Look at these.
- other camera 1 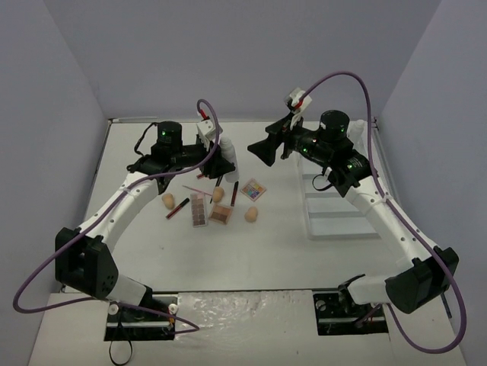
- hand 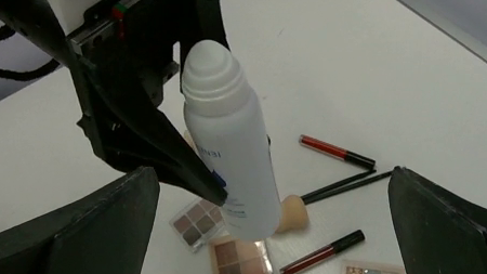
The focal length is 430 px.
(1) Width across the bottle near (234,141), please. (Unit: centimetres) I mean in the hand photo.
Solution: 4.2 centimeters
